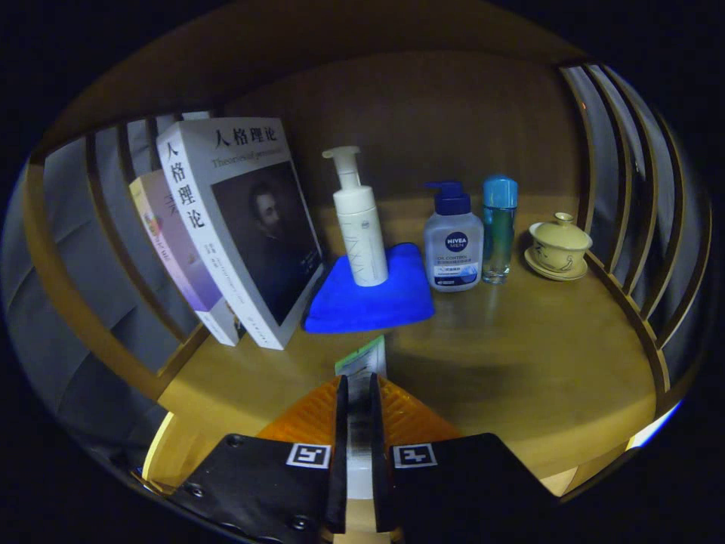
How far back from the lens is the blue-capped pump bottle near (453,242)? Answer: 0.237 m
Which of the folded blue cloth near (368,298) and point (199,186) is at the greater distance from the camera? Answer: the folded blue cloth near (368,298)
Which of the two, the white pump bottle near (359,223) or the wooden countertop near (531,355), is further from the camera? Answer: the white pump bottle
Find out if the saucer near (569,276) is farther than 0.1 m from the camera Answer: yes
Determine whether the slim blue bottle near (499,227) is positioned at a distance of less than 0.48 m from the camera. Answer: yes
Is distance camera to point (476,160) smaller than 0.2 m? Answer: no
